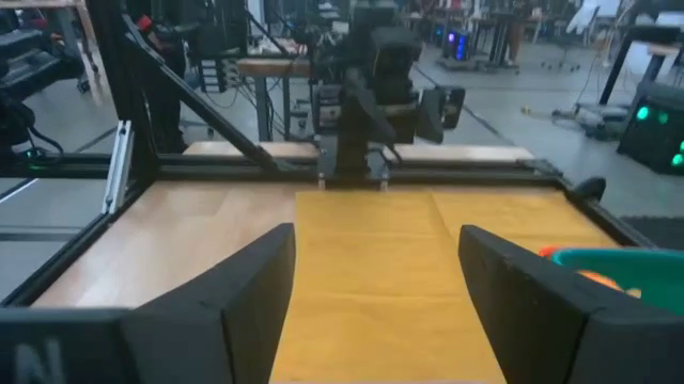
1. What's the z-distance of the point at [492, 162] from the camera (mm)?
649
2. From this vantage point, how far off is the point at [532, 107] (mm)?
4054
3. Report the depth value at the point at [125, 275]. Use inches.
15.6
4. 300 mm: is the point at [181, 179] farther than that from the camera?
Yes
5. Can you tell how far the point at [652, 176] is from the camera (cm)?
259.7
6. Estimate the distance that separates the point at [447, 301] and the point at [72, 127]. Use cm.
347.9
